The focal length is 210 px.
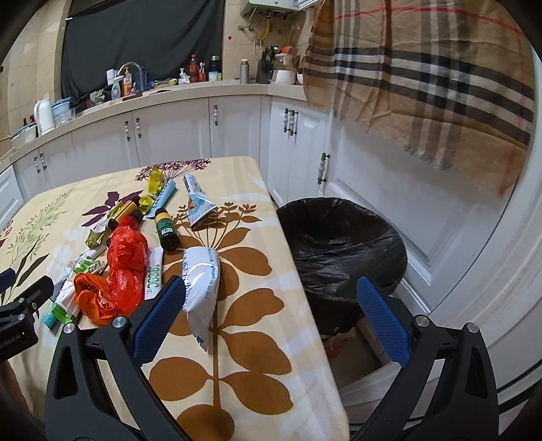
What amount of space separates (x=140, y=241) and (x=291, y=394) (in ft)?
0.650

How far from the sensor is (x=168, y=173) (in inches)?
15.02

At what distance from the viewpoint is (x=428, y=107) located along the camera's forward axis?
0.823ft

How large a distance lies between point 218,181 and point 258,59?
1499 mm

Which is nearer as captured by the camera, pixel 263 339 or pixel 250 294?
pixel 263 339

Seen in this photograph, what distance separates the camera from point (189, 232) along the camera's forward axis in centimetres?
24.5

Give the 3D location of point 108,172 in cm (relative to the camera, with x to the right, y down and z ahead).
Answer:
(-97.0, -27.3, 93.4)

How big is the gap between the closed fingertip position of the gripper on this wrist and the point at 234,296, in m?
0.067

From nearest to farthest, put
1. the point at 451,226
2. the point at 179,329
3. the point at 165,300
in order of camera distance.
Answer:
the point at 165,300 → the point at 179,329 → the point at 451,226

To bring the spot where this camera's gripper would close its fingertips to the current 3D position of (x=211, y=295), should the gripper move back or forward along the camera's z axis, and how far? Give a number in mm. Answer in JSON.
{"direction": "forward", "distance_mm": 21}

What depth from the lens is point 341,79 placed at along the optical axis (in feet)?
1.445

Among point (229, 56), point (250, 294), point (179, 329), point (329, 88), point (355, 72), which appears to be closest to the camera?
point (179, 329)

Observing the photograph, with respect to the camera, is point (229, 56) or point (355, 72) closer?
point (355, 72)

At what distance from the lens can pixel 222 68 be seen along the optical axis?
1279 mm

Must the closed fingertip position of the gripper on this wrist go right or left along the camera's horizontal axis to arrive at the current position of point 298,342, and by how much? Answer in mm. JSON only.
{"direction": "right", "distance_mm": 20}

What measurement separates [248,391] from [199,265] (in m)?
0.119

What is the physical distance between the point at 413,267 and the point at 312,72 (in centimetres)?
59.5

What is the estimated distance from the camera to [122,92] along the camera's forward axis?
3.569 ft

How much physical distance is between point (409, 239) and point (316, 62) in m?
0.547

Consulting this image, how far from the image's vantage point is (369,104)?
376mm

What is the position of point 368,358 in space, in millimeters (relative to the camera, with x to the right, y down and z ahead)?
(353, 512, 579)

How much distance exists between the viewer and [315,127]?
71.5cm

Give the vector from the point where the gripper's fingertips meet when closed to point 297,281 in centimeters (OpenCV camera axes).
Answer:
(2.3, 2.4, 6.5)

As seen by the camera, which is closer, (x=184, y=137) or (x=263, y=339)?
(x=263, y=339)

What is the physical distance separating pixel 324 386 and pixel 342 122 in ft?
2.098

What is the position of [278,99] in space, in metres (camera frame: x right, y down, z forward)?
(0.032, -0.620, 0.964)

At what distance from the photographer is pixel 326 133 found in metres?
0.660
